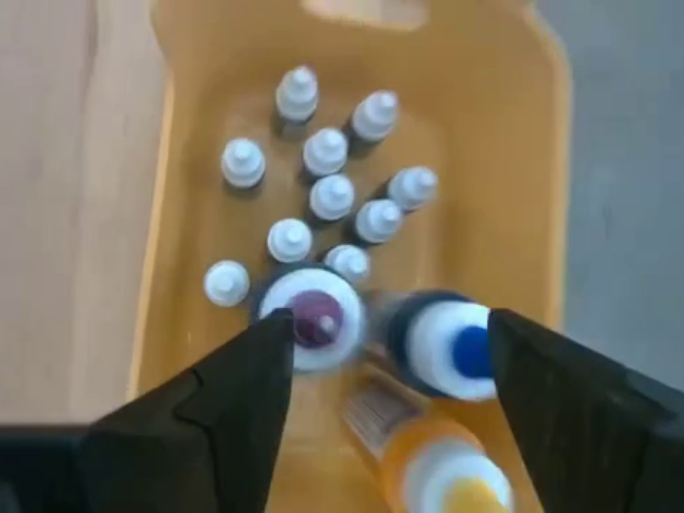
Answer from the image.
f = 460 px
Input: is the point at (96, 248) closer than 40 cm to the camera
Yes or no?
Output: yes
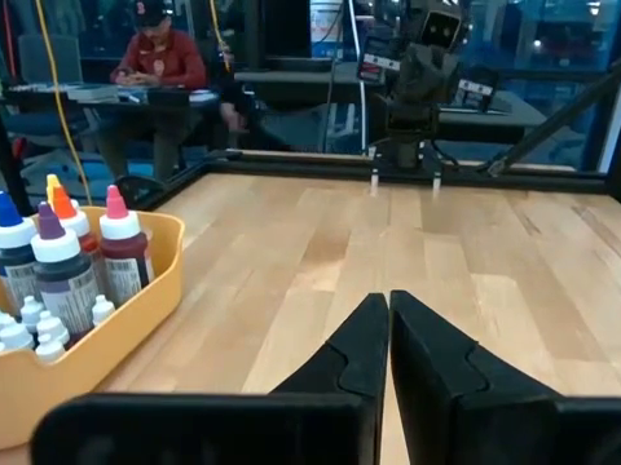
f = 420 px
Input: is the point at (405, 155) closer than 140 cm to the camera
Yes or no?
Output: yes
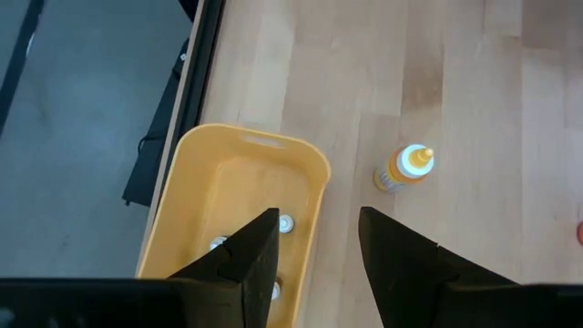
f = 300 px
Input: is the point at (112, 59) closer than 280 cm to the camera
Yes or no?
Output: yes
